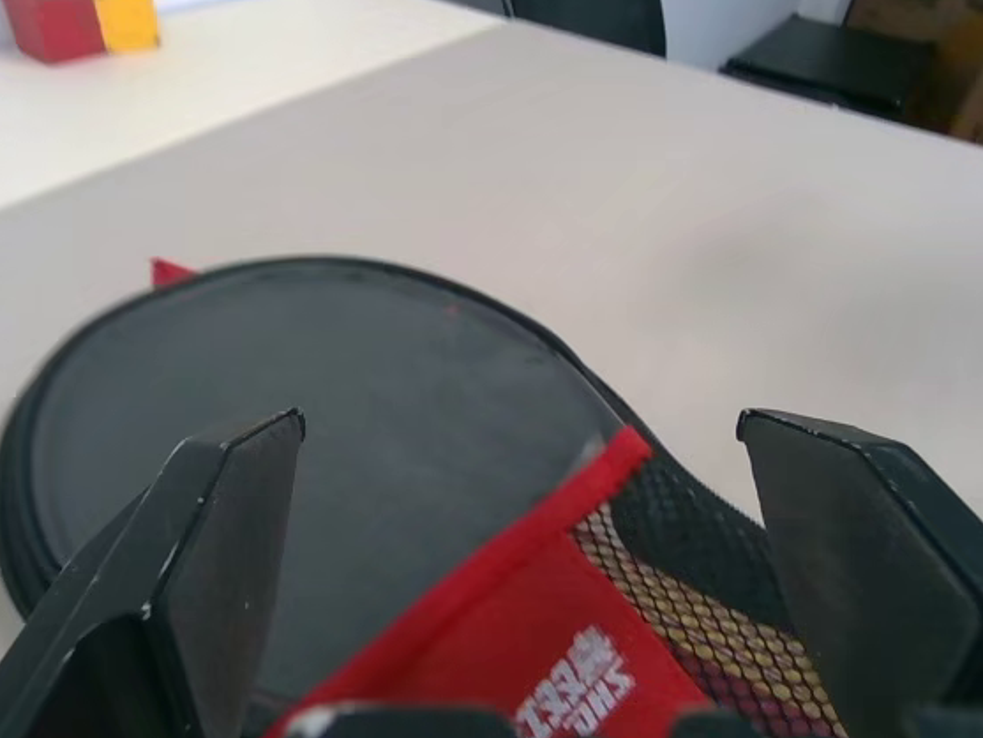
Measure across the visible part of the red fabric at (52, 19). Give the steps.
True size ~ 6.2 cm
Edge pixels: (12, 28), (95, 10)
Size in the image = sqrt((95 - 12)**2 + (28 - 10)**2) = 85 px
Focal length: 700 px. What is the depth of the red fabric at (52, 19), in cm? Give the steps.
Depth = focal length * true size / size in the image = 700 * 6.2 / 85 = 51.1 cm
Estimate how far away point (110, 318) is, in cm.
25.5
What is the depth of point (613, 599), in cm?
16.9
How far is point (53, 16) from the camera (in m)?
0.49
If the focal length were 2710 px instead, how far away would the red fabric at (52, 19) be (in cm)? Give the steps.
Depth = focal length * true size / size in the image = 2710 * 6.2 / 85 = 197.7 cm
